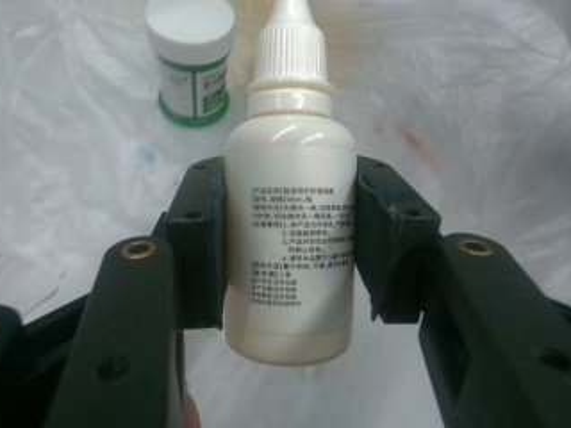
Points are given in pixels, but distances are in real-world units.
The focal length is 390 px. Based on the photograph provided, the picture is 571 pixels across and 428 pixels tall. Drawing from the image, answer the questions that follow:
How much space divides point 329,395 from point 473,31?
0.26 meters

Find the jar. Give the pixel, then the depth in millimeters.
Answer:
(193, 59), 170 millimeters

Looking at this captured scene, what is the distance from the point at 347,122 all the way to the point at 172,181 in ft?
0.34

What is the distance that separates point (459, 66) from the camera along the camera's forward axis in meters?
0.26

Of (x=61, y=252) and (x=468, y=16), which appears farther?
(x=468, y=16)

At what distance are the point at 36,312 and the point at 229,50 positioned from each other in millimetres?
139

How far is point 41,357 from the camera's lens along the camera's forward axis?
6.5cm

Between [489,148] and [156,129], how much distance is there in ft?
0.62

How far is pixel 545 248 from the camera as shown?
20.6cm

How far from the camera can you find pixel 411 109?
23.8 centimetres

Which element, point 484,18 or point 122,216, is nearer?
point 122,216

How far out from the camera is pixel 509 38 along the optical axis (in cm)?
28.1

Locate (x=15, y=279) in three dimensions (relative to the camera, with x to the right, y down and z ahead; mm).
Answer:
(-111, 27, 153)

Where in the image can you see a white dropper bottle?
(293, 222)

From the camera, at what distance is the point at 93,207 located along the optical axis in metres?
0.17

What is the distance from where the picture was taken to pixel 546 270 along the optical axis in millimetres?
200

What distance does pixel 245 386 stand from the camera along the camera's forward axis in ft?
0.49

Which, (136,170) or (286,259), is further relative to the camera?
(136,170)

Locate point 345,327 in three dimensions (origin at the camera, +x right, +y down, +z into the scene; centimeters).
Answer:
(1.5, 2.9, 10.1)
